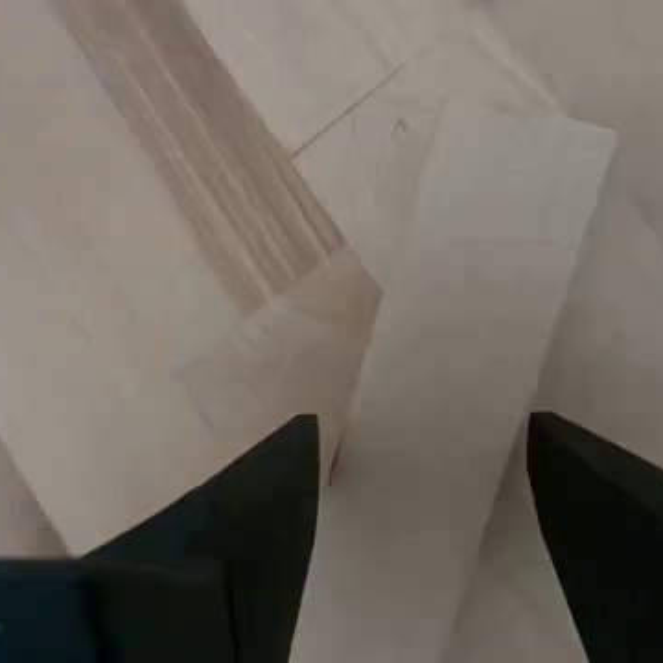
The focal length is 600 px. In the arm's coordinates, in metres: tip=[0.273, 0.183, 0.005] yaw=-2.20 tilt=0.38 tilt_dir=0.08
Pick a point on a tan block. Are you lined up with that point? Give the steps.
Tan block: pixel (463, 371)
Going straight down, the gripper lands at: (423, 430)
Gap right in the picture ~ 0.007 m
Gap up in the picture ~ 0.011 m
Picture right, in the arm's axes = (cos(yaw), sin(yaw)) = (cos(-2.20), sin(-2.20)) = (-0.589, -0.808)
Picture up, in the arm's axes = (-sin(yaw), cos(yaw)) = (0.808, -0.589)
Move = gap right * picture right + gap up * picture up = 0.007 * (-0.589, -0.808) + 0.011 * (0.808, -0.589) = (0.005, -0.012) m
New position = tip + move = (0.273, 0.183) + (0.005, -0.012) = (0.278, 0.171) m
Length of the move = sqrt(0.005**2 + (-0.012)**2) = 0.013 m
Lined up (within 0.02 m)? 0.013 < 0.02, so yes
